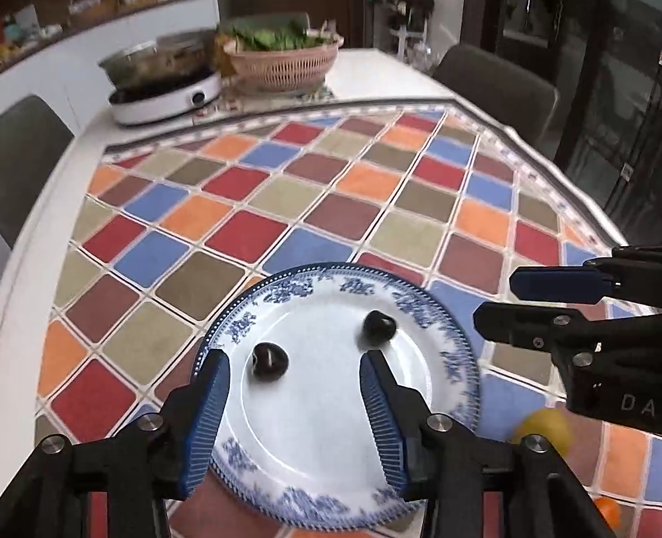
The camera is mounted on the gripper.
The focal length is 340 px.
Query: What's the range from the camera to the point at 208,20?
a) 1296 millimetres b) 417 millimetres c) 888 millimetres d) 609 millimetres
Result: a
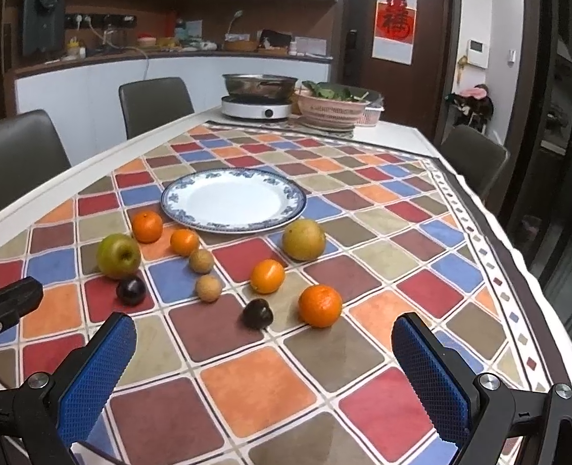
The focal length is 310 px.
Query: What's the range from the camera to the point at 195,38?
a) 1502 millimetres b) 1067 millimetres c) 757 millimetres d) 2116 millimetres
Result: d
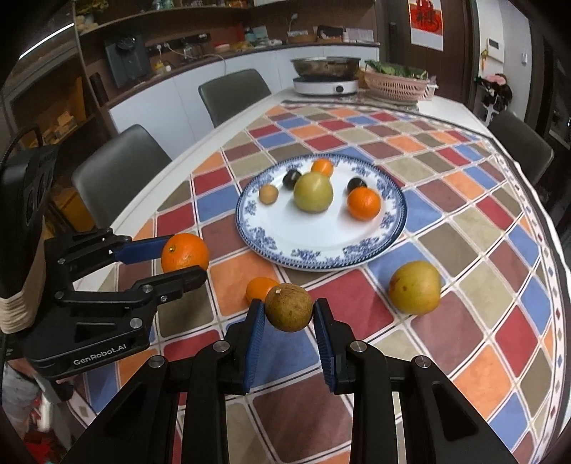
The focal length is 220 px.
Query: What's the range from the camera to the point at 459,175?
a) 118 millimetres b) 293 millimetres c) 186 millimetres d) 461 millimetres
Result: b
